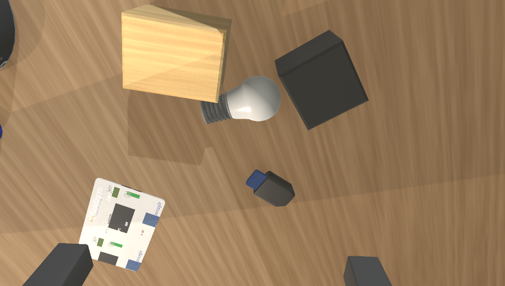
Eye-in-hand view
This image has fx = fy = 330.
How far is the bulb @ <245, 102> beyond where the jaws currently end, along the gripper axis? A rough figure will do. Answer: about 0.11 meters
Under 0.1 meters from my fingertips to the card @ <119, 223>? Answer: no
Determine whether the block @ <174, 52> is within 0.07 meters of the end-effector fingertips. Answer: no
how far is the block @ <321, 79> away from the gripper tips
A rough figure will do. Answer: about 0.11 meters
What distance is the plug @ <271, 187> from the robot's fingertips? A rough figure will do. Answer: about 0.14 meters
